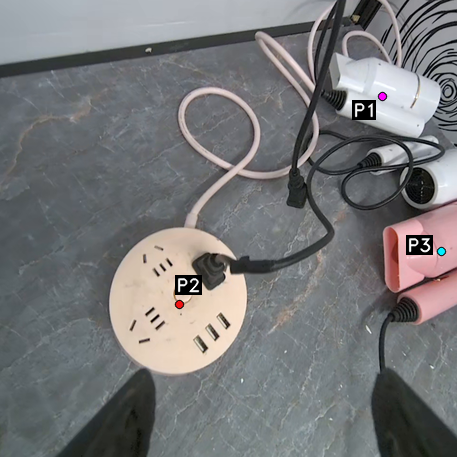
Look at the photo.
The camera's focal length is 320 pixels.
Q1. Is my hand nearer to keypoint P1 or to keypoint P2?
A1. Keypoint P2.

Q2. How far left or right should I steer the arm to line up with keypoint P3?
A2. Right by 18.7 cm.

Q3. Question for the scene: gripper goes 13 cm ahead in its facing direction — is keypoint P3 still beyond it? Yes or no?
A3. Yes.

